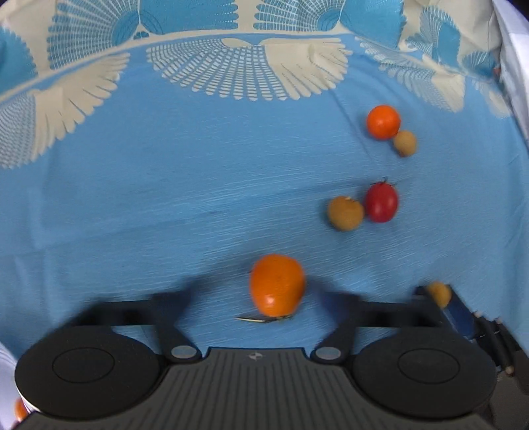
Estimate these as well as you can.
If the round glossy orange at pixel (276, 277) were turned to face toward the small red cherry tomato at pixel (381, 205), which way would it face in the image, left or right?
Right.
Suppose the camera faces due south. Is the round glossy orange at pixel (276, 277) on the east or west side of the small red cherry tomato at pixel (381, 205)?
East.
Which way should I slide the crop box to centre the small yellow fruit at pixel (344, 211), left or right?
Right.
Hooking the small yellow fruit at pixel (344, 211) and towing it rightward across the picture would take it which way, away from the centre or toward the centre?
Away from the centre.
